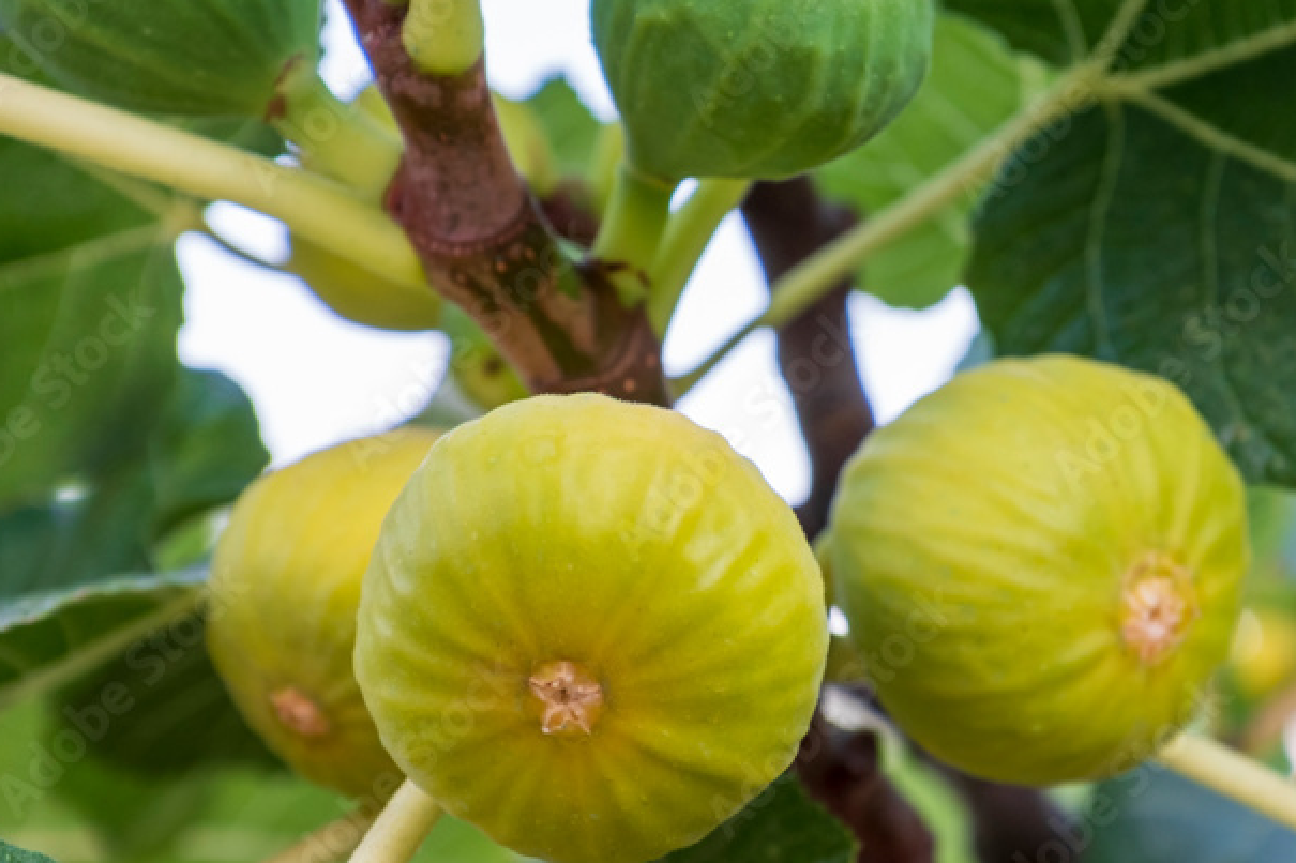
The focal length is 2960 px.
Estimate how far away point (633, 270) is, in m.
0.323
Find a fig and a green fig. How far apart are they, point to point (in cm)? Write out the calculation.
Fig: pixel (590, 628), depth ~ 27.3 cm
Green fig: pixel (1040, 566), depth ~ 30.8 cm
Offset across the image ~ 4.3 cm
Depth offset = 30.8 - 27.3 = 3.5 cm
Straight-line distance = sqrt(offset across the image**2 + depth offset**2) = sqrt(4.3**2 + 3.5**2) = 5.5 cm
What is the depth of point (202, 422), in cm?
45.0
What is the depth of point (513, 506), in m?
0.272
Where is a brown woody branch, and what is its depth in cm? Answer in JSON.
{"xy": [493, 219], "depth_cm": 31.1}
